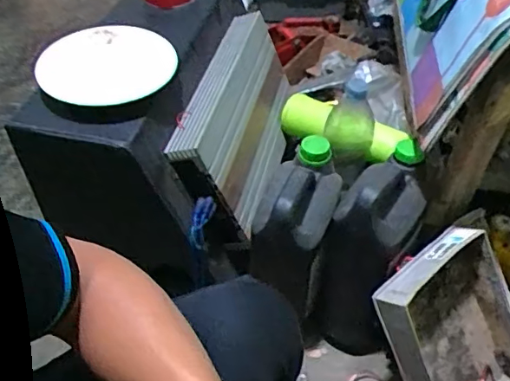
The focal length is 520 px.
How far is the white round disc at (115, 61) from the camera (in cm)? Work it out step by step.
Opposite edges: (34, 65), (178, 65)
True size ≈ 21.9 cm
Size in pixels = 178 - 34 = 144 px
Depth = focal length * true size / size in pixels = 520 * 21.9 / 144 = 79.1 cm
